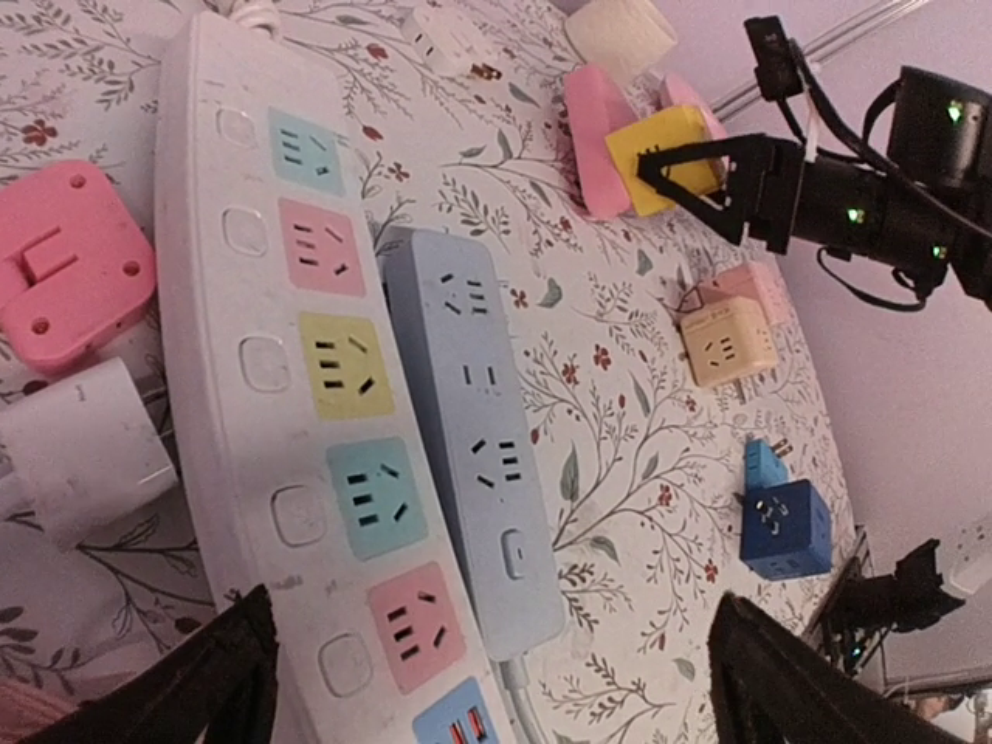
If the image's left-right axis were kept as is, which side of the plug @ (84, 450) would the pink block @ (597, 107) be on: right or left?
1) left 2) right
2

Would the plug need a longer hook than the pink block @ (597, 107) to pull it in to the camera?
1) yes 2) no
2

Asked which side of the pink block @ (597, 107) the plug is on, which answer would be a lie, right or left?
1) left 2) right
2

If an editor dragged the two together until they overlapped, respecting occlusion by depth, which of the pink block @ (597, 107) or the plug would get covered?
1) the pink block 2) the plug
1

